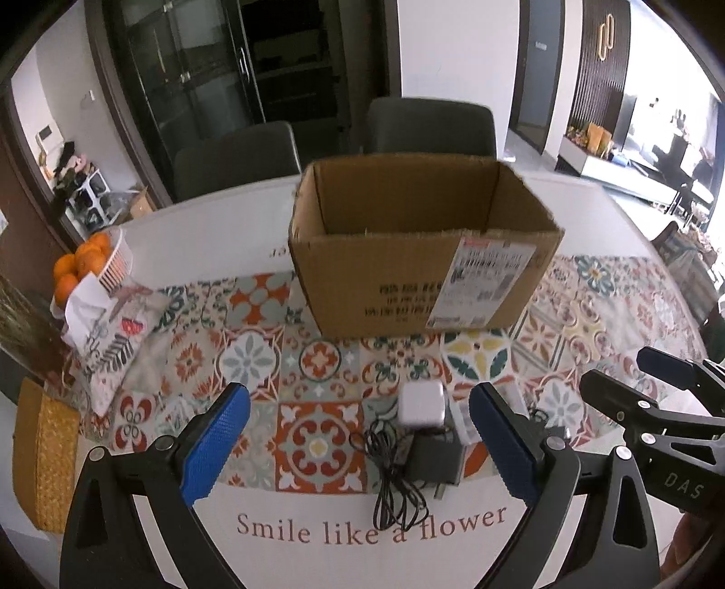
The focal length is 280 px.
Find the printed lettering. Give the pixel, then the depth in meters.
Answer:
[371, 537], 0.201 meters

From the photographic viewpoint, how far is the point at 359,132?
1405mm

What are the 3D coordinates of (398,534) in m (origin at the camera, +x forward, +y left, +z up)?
(0.200, -0.038, -0.217)

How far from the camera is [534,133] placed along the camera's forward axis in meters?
2.430

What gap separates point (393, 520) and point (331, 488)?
2.73 inches

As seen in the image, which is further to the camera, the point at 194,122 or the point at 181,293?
the point at 194,122

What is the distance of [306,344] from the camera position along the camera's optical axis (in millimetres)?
329

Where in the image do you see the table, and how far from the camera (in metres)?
(190, 235), 0.489 metres

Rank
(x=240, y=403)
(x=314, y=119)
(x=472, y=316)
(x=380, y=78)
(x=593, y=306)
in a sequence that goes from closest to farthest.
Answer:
(x=240, y=403)
(x=472, y=316)
(x=593, y=306)
(x=380, y=78)
(x=314, y=119)

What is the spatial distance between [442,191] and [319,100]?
10.268 feet

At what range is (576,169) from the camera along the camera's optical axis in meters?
1.663

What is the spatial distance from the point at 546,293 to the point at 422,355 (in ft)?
0.712

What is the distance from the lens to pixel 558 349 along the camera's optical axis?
0.291 metres

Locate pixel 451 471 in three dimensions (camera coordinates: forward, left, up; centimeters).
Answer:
(21.0, -8.2, -14.7)

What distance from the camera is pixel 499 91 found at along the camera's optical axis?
964 millimetres

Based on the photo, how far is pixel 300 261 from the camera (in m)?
0.215

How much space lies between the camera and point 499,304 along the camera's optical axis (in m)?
0.266

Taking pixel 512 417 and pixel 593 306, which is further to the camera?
pixel 593 306

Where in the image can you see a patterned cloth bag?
(113,335)

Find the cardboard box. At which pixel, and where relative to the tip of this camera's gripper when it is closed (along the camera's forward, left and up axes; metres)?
(421, 267), offset (0.090, -0.051, 0.068)

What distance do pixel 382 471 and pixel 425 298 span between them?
166 mm
